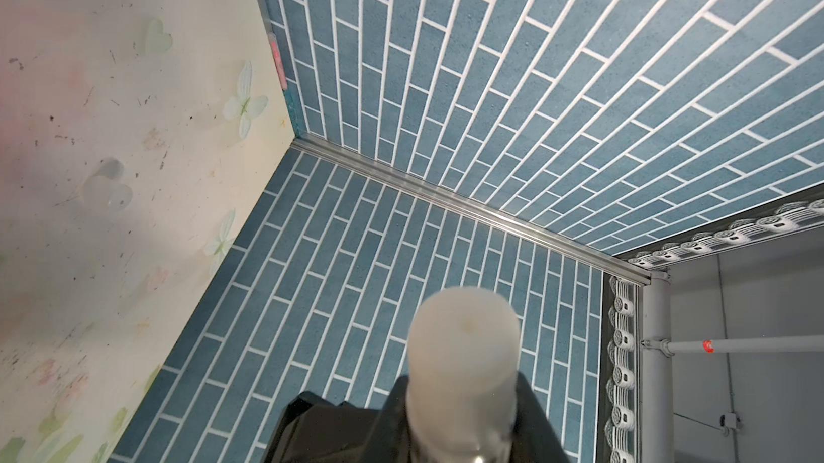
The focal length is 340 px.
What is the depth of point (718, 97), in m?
0.429
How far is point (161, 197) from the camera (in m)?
0.408
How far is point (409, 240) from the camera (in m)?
0.780
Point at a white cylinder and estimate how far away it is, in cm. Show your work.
Position in the image: (465, 330)
Edge pixels: (409, 374), (516, 378)
Span in the image = √((516 − 409)² + (378 − 374)²) = 107 px
Physical span ≈ 2.0 cm
Distance from the camera = focal length × physical span ÷ span in the image = 340 × 2.0 ÷ 107 = 6.4 cm
